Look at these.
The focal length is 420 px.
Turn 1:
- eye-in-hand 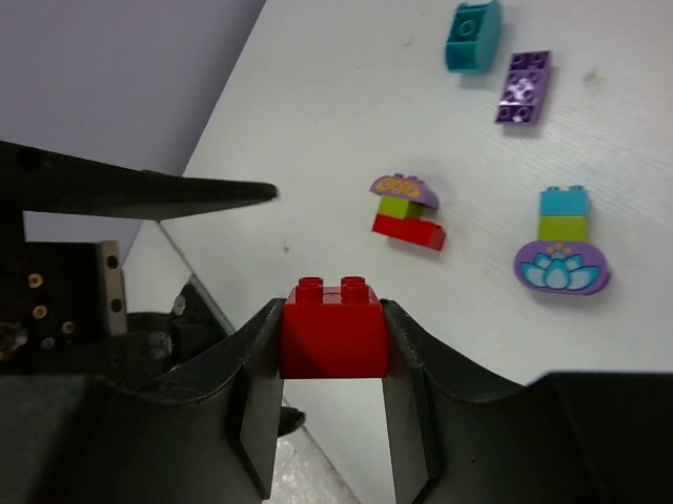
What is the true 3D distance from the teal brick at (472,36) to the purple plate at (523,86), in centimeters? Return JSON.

{"result_cm": 6.5}

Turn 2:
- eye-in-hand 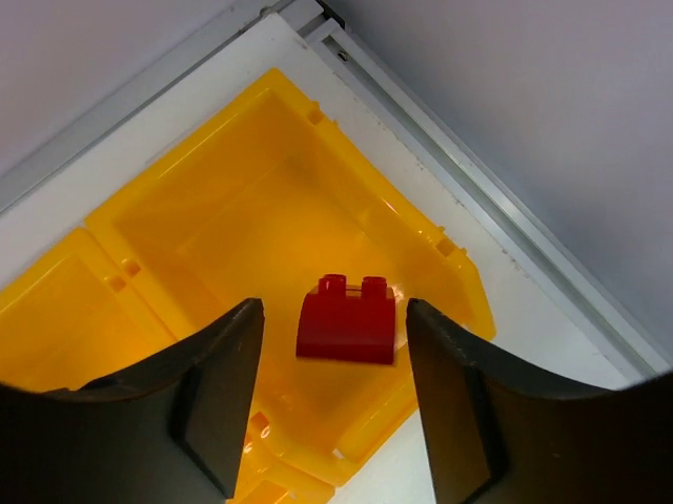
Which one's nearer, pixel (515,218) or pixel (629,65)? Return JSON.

{"result": "pixel (629,65)"}

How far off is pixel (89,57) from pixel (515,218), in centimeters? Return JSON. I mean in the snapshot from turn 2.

{"result_cm": 30.2}

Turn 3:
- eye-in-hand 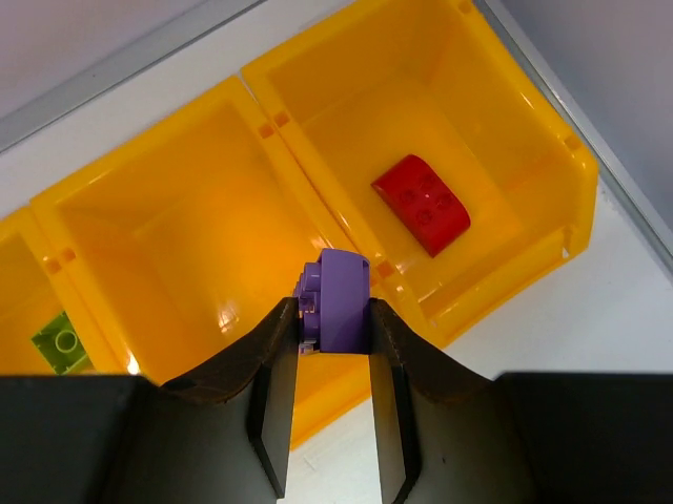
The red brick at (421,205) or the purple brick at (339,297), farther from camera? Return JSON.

{"result": "red brick"}

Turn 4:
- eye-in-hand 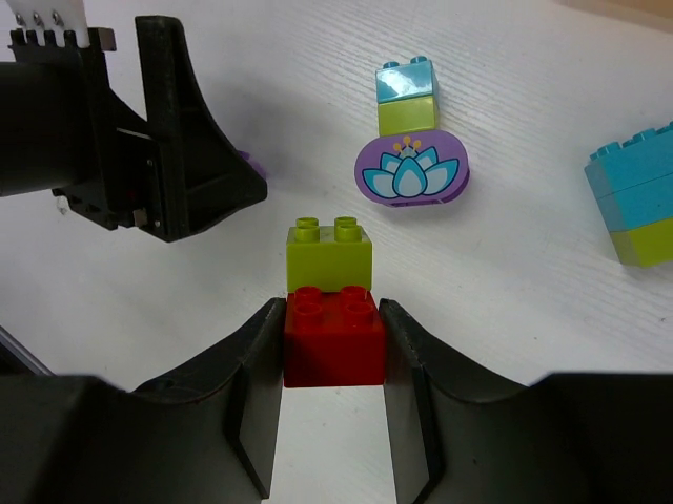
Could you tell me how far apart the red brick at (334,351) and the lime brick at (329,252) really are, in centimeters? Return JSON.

{"result_cm": 4.0}

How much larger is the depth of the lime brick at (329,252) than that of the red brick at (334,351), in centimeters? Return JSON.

{"result_cm": 2.7}

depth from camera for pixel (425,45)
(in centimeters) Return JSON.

{"result_cm": 25.5}

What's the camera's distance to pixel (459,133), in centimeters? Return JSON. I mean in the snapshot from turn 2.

{"result_cm": 29.6}

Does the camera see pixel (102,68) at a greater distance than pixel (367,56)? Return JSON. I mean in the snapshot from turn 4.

{"result": false}

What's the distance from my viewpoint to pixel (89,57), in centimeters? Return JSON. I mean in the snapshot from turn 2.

{"result_cm": 26.6}

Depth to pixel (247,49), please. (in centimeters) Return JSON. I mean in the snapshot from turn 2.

{"result_cm": 29.4}

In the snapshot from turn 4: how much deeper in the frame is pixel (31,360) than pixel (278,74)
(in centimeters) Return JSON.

{"result_cm": 9.5}

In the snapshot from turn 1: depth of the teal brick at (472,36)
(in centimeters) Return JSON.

{"result_cm": 36.3}

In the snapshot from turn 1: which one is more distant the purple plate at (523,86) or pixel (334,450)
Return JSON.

{"result": "pixel (334,450)"}

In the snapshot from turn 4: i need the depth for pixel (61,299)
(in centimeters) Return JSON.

{"result_cm": 36.8}

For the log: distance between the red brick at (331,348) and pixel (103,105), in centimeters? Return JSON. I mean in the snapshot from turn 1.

{"result_cm": 63.2}

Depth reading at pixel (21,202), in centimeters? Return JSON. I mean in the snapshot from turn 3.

{"result_cm": 27.6}

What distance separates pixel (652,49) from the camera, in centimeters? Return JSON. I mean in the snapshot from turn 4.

{"result_cm": 21.6}

